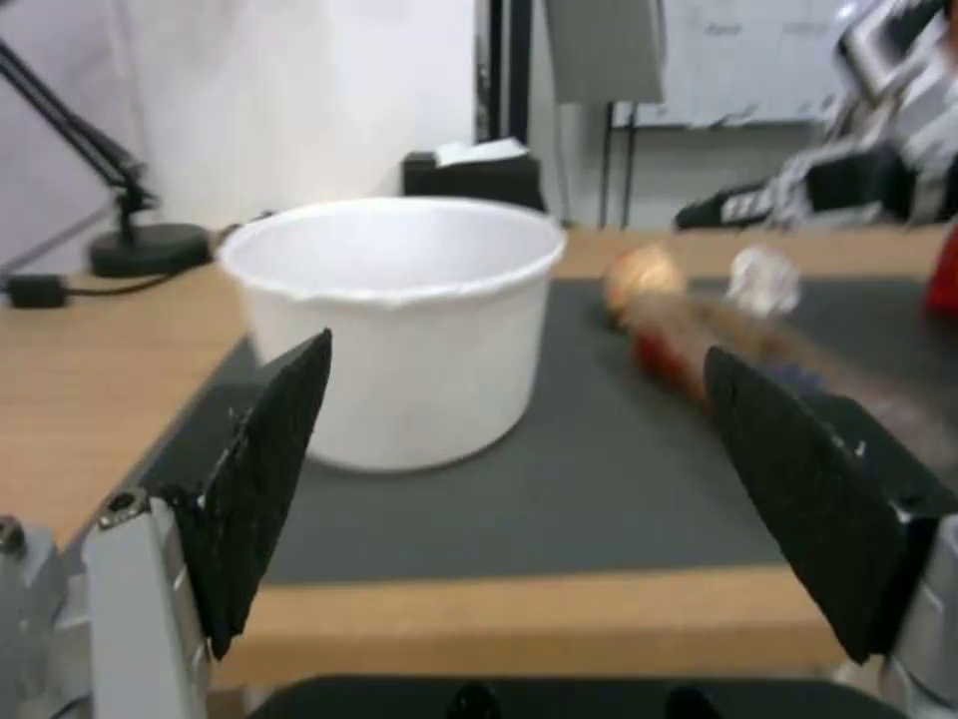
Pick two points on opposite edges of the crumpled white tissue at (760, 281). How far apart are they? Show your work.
Real size ≈ 6.5 cm
Edges: (729, 276), (799, 288)
Size in the image = √((799 - 729)² + (288 - 276)²) = 71 px
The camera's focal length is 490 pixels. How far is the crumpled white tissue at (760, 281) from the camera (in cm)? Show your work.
Distance = focal length × real size / size in the image = 490 × 6.5 / 71 = 44.9 cm
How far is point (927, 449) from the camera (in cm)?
26.6
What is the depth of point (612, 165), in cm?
304.7
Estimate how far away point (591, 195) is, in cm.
306.9
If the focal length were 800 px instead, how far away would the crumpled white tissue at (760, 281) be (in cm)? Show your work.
Distance = focal length × real size / size in the image = 800 × 6.5 / 71 = 73.2 cm
